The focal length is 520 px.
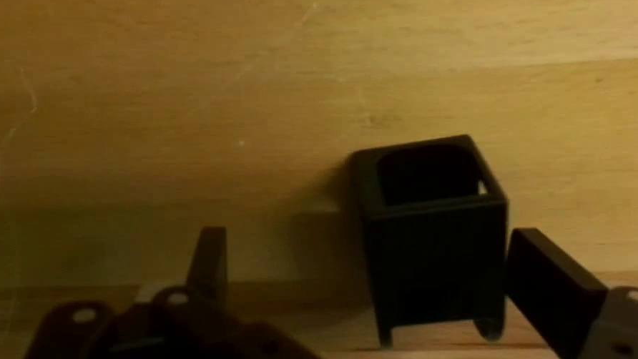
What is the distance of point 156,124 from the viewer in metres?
0.191

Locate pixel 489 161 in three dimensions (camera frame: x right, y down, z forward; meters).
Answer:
(0.064, -0.007, 0.205)

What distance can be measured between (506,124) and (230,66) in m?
0.101

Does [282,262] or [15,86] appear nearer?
[15,86]

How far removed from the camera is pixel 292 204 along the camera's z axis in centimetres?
21.2

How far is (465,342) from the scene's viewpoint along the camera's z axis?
0.249 meters

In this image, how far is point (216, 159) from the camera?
0.655 ft

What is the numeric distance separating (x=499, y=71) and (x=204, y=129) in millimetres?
106

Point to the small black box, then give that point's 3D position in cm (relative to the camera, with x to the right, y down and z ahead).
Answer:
[432, 263], at (3.6, 2.7, 17.2)

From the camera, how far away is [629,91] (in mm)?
192

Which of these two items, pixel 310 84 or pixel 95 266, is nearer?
pixel 310 84

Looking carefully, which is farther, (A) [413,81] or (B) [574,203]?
(B) [574,203]

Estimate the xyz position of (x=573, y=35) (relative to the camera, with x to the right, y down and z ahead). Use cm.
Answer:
(8.3, -4.7, 18.0)

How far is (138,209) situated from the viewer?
211 millimetres

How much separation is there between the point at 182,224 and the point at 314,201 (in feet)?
0.185

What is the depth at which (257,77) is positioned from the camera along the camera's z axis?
0.183 m

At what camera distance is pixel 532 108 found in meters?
0.193

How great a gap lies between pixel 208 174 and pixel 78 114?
0.053 metres
